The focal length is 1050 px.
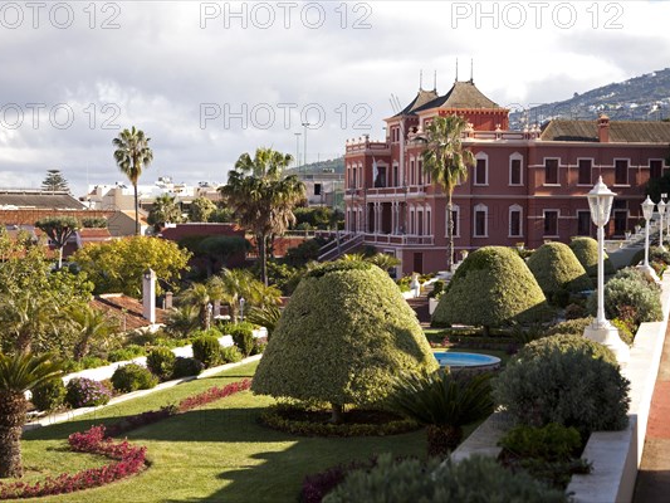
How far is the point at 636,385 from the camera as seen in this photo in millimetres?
14102

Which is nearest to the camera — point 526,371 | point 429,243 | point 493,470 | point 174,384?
point 493,470

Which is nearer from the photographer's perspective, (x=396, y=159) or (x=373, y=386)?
(x=373, y=386)

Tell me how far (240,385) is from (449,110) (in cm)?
4920

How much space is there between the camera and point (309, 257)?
75172 millimetres

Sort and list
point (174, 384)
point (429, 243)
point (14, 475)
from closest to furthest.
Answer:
point (14, 475) < point (174, 384) < point (429, 243)

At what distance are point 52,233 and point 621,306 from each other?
59.7 meters

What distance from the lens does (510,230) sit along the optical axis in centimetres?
6920

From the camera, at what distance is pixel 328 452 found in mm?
16984

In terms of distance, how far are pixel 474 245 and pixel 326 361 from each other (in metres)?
51.3

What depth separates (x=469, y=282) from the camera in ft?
104

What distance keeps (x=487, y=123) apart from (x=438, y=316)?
138 ft

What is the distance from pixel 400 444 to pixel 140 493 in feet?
15.4

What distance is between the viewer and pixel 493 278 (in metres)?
31.1

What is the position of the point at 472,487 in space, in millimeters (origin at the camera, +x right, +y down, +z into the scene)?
(934, 1606, 7167)

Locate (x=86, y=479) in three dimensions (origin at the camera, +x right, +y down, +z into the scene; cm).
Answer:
(-368, 337, 1549)

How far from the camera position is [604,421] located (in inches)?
449

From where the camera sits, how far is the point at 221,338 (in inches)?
1247

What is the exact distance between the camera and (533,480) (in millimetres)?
7658

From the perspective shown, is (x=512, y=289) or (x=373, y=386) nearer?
(x=373, y=386)

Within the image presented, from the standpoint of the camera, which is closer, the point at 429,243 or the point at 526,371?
the point at 526,371

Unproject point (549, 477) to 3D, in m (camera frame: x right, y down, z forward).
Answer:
(1.94, 2.03, 9.48)

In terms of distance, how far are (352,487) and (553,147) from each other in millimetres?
63354
